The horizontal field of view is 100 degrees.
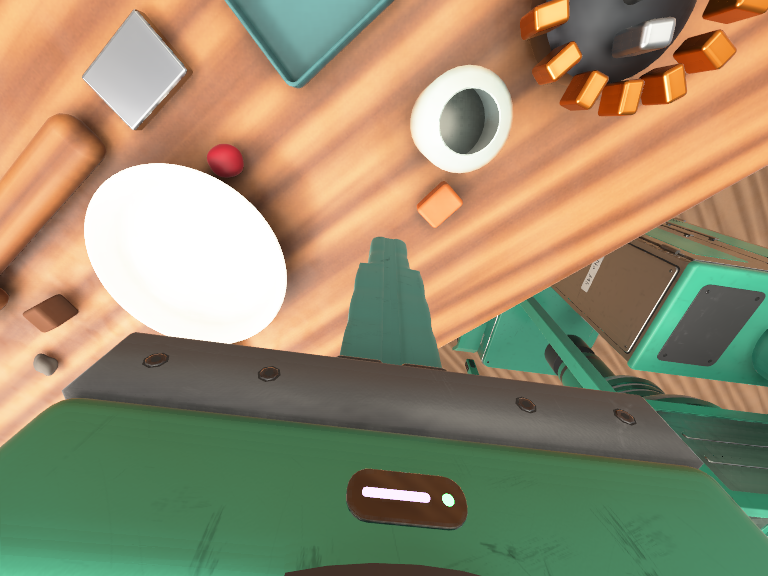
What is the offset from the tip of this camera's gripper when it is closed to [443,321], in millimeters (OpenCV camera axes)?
(71, 62, 190)

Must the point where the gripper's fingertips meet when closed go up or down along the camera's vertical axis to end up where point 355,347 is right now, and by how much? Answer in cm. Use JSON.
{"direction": "down", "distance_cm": 3.9}

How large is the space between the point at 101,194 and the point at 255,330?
0.597ft

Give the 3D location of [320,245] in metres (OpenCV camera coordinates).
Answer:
(-0.069, -0.046, 0.353)

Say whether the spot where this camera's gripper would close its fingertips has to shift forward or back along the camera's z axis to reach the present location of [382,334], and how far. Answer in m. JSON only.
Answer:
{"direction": "back", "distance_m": 0.099}

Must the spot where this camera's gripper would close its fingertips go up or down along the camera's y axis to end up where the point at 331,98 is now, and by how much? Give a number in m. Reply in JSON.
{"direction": "up", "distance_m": 0.149}

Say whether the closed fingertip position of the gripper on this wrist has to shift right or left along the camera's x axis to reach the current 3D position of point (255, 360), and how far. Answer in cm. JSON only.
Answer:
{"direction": "left", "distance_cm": 3.1}

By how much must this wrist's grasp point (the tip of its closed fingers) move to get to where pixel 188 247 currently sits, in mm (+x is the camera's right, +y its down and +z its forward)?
(-212, -23, 141)

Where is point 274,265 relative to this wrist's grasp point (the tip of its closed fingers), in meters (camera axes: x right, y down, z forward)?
(-0.119, -0.003, 0.140)

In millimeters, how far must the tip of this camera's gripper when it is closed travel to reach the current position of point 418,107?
115

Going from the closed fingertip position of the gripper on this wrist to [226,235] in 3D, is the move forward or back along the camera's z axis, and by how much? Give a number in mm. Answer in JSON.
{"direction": "forward", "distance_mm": 134}

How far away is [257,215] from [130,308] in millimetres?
178

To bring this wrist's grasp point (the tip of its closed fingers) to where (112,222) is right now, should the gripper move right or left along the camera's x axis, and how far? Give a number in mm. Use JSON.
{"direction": "left", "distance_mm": 266}

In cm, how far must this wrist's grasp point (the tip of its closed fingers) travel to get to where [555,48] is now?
19.2

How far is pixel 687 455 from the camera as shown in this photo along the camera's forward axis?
6.8 cm

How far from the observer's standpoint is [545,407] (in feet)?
0.245

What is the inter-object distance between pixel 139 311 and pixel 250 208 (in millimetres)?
171

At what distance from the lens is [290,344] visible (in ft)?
1.360

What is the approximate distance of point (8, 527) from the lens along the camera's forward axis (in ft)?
0.133

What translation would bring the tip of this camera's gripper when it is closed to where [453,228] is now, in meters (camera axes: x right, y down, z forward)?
(0.072, -0.042, 0.136)
